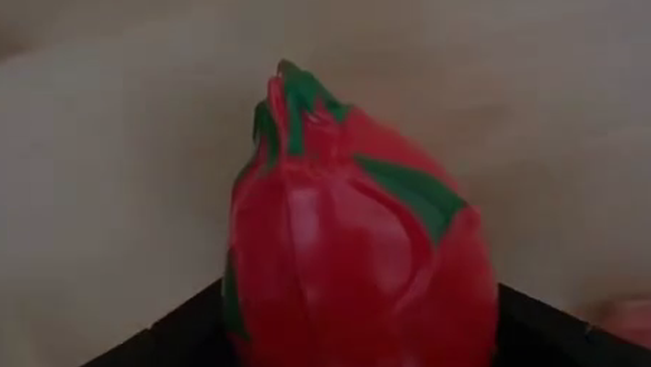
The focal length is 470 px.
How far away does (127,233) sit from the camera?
0.106m

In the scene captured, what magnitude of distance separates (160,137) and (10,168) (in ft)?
0.115

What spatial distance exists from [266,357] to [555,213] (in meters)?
0.072

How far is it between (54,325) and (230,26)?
8.9 centimetres

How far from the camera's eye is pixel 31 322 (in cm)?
11.6

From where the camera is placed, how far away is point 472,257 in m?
0.075

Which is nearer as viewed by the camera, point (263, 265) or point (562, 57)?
point (263, 265)

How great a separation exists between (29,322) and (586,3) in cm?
14.5

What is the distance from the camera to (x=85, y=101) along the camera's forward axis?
95mm

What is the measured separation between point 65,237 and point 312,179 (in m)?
0.070

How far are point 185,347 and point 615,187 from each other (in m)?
0.094

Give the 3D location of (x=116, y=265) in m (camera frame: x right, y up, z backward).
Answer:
(-0.050, -0.020, -0.109)

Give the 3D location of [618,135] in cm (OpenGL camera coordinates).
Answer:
(6.0, 1.0, -9.8)

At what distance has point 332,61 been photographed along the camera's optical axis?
9.3cm

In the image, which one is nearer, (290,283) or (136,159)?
(290,283)

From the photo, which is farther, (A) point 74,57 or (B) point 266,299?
(A) point 74,57

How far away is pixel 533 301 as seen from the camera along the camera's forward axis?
0.282ft

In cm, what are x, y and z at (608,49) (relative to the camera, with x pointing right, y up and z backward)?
(5.4, 2.5, -9.2)

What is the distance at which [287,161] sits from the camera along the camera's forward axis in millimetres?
73

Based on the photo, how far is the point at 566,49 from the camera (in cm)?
9.2

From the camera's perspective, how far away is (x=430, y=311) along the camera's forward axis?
0.069 metres
